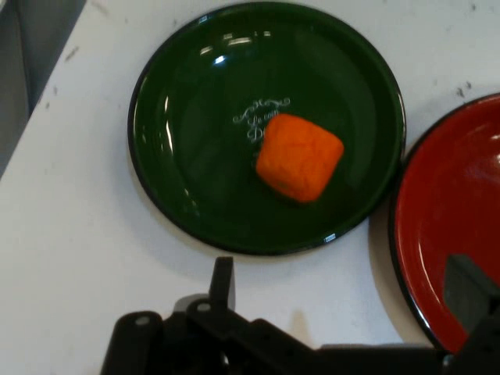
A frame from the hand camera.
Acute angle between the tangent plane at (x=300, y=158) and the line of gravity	79°
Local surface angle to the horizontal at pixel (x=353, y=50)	49°
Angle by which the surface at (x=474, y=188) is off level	10°
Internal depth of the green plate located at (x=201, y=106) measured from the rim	3 cm
